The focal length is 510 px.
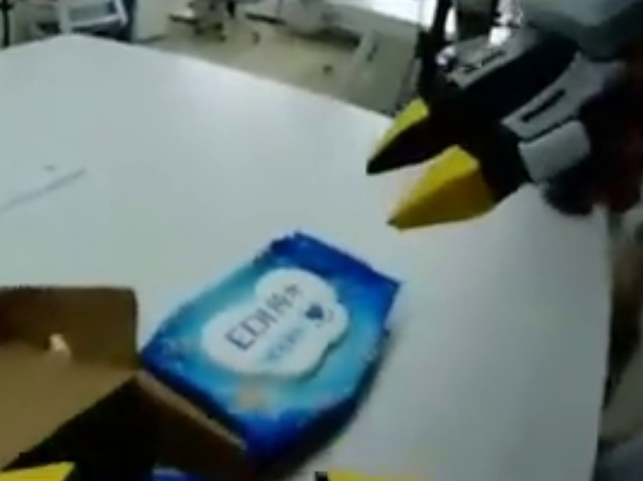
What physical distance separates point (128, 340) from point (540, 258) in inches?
18.56

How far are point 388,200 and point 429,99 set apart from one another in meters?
0.31

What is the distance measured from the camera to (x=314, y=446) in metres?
0.30

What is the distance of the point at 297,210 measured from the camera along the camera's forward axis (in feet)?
1.72

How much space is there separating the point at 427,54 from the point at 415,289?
2.193 ft

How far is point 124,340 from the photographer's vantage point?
220 millimetres

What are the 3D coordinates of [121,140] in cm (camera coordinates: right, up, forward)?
(-24.7, 12.7, 59.4)

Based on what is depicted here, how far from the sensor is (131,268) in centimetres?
40.1

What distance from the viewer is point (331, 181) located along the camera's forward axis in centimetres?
59.3

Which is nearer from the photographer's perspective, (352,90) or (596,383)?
(596,383)

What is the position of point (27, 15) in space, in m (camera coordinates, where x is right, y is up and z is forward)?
(-1.698, 1.387, 2.470)

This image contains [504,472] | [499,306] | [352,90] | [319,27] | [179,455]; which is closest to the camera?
[179,455]

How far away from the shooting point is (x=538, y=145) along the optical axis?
201 mm

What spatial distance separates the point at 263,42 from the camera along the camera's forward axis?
4.02m

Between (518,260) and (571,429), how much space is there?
22.1 centimetres

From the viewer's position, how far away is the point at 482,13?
96.2 centimetres

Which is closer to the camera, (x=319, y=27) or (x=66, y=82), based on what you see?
(x=66, y=82)

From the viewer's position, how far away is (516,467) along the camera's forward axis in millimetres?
311

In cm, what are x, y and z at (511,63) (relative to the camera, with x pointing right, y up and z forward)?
(10.3, 8.9, 24.2)

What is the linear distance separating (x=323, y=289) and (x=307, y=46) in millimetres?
4084

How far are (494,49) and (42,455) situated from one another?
0.30 m

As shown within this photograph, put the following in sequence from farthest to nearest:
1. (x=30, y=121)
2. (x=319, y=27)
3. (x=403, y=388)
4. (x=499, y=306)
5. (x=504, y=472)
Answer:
(x=319, y=27) > (x=30, y=121) > (x=499, y=306) > (x=403, y=388) > (x=504, y=472)
